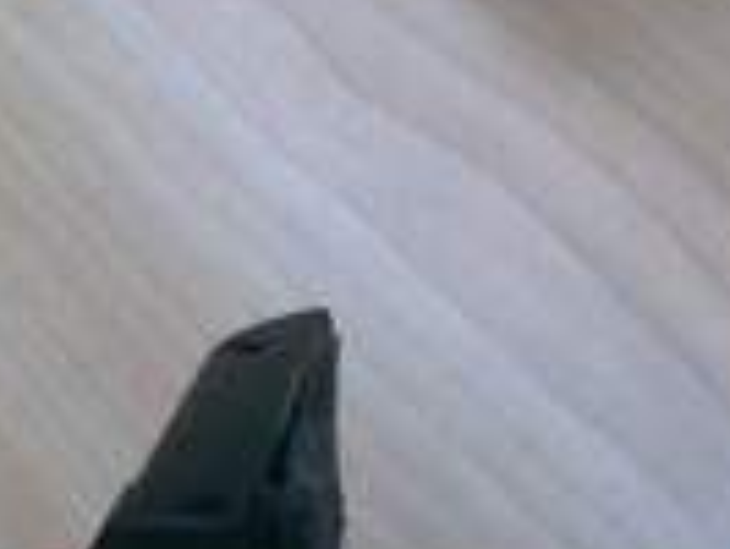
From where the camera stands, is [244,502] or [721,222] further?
[721,222]

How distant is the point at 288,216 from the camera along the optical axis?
17.1 centimetres

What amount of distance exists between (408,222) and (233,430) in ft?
0.306

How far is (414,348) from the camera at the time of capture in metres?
0.163

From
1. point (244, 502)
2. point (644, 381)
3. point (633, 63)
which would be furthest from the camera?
point (633, 63)

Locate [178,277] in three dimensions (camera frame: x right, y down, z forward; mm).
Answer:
(-25, 1, 165)

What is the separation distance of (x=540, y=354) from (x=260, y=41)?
0.064 m

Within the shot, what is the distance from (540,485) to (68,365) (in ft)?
0.208

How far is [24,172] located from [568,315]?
78 mm

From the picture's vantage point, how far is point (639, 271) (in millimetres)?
171

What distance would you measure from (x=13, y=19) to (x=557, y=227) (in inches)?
3.37

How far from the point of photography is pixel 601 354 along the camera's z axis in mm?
165

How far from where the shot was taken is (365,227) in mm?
171

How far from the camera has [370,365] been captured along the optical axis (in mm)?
161

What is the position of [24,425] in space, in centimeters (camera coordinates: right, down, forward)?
(-4.2, 1.9, 15.5)

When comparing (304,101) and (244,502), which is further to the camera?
(304,101)

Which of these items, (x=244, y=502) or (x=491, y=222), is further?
(x=491, y=222)

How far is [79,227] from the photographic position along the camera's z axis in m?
0.168

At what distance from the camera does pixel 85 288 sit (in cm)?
16.4

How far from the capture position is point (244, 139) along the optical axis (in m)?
0.176

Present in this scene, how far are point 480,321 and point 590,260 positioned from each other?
0.019 metres

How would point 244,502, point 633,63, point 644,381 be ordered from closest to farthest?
point 244,502, point 644,381, point 633,63

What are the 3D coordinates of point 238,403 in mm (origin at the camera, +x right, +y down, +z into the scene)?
(-9, 9, 86)
